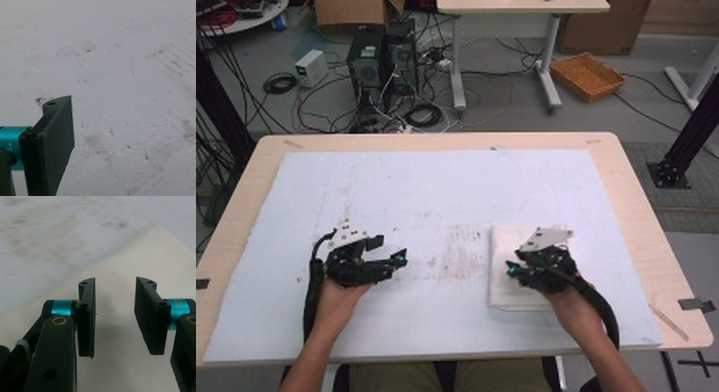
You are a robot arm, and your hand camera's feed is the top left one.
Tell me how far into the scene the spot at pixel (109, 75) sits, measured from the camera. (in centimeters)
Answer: About 20.6 cm from the camera.
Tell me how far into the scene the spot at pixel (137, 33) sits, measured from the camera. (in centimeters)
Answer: About 26.0 cm from the camera.
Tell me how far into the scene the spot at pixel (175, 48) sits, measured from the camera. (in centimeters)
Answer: About 24.8 cm from the camera.
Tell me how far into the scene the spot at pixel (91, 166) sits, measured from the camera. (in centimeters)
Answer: About 14.6 cm from the camera.
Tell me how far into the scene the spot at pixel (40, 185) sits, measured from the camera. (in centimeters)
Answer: About 7.6 cm from the camera.
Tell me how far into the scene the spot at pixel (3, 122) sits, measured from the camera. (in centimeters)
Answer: About 16.2 cm from the camera.
